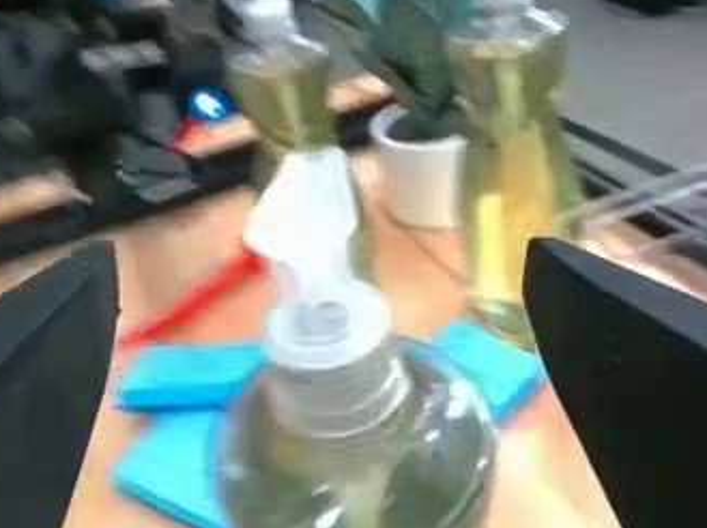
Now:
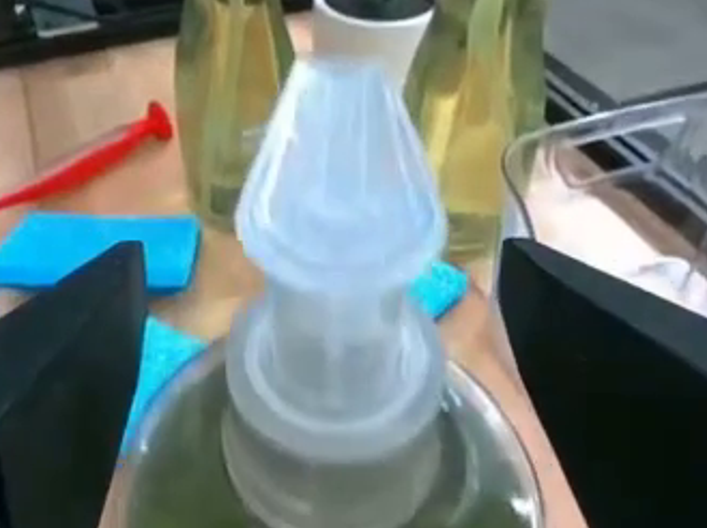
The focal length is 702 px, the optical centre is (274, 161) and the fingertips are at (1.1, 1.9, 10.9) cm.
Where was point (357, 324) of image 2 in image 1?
[325, 285]
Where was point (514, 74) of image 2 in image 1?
[548, 167]
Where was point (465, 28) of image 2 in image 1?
[490, 134]
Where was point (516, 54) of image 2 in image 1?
[546, 150]
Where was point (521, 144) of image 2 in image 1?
[561, 223]
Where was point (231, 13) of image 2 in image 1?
[294, 155]
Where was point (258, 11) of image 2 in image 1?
[318, 150]
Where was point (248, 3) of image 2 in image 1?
[307, 144]
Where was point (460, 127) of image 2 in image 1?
[511, 219]
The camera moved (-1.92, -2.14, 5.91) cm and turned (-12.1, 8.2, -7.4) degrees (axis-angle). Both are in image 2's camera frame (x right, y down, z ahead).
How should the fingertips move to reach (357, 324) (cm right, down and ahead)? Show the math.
Match in image 1: (325, 285)
Lens distortion: small
With the camera's turn undone = (325, 285) rotated by (12.1, -8.2, 7.4) degrees = (218, 135)
Parallax in y = 135 - 324 = -189 px
Pixels from centre = 135 - 161 = -26 px
Depth = (focal length · move down - pixels from centre · move ahead) / parallax = (702 · (-2.14) - (-26) · 5.91) / (-189) = (-1502.28 - (-153.66)) / (-189) = -1348.62 / (-189) = 7.1 cm
Right of the camera = (x - centre x) · depth / focal length = (357 - 274) · 7.1 / 702 = 0.8 cm
Down from the camera = (y - centre y) · depth / focal length = (324 - 161) · 7.1 / 702 = 1.6 cm
From the fingertips = (right, down, depth) - fingertips = (0.8, 1.6, 7.1) - (1.1, 1.9, 10.9) = (-0.3, -0.3, -3.8) cm
Would closing now pinch that exact spot? maybe
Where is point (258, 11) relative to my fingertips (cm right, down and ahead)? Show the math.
Match in image 1: (318, 150)
Lens distortion: small
With the camera's turn undone = (318, 150) rotated by (12.1, -8.2, 7.4) degrees = (228, -2)
Parallax in x = 228 - 258 = -30 px
Pixels from centre = 228 - 274 = -46 px
Depth = (focal length · move right - pixels from centre · move ahead) / parallax = (702 · (-1.92) - (-46) · 5.91) / (-30) = (-1347.84 - (-271.86)) / (-30) = -1075.98 / (-30) = 35.9 cm
Right of the camera = (x - centre x) · depth / focal length = (258 - 274) · 35.9 / 702 = -0.8 cm
Down from the camera = (y - centre y) · depth / focal length = (11 - 161) · 35.9 / 702 = -7.7 cm
From the fingertips = (right, down, depth) - fingertips = (-0.8, -7.7, 35.9) - (1.1, 1.9, 10.9) = (-1.9, -9.6, 25.0) cm
Would closing now pinch that exact spot? no
